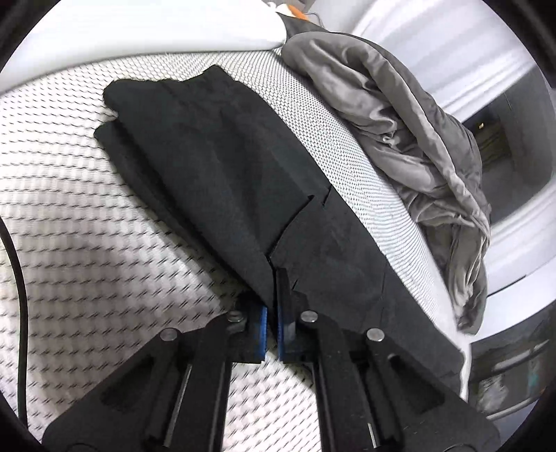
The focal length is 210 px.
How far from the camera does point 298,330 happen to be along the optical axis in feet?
0.256

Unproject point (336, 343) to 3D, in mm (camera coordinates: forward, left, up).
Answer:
(65, -22, -43)

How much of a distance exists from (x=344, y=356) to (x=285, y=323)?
29mm

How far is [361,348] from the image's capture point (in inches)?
2.61

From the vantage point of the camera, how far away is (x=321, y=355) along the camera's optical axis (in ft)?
0.195

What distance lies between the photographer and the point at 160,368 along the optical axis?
0.161ft

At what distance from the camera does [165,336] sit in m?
0.065

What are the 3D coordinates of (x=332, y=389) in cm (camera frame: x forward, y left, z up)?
(4.4, -1.6, -4.6)

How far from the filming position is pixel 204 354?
2.28 inches

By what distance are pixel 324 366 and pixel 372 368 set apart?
18 millimetres

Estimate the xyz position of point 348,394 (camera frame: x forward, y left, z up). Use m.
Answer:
(0.042, -0.020, -0.046)

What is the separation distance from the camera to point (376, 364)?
0.175 feet

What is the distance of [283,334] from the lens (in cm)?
7.6

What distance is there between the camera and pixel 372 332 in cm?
7.1
